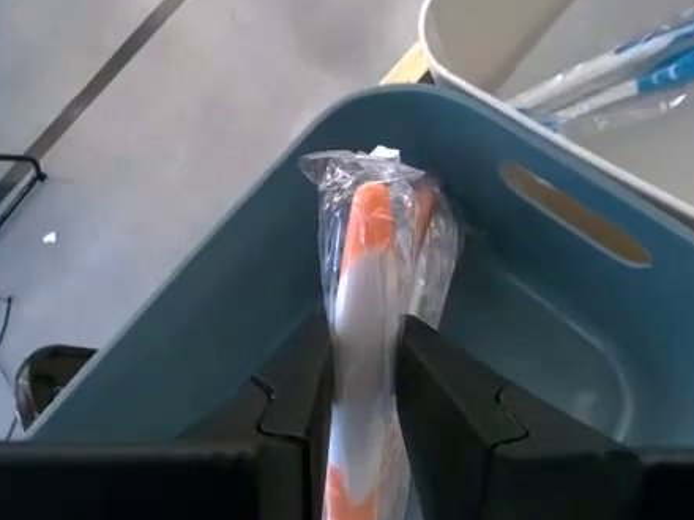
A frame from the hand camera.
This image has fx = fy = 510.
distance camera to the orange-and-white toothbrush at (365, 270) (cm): 9.5
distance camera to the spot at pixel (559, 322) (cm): 18.9
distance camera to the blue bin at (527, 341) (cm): 19.2
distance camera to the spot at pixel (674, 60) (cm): 20.0
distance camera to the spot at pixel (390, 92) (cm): 14.9
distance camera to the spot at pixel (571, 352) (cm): 18.6
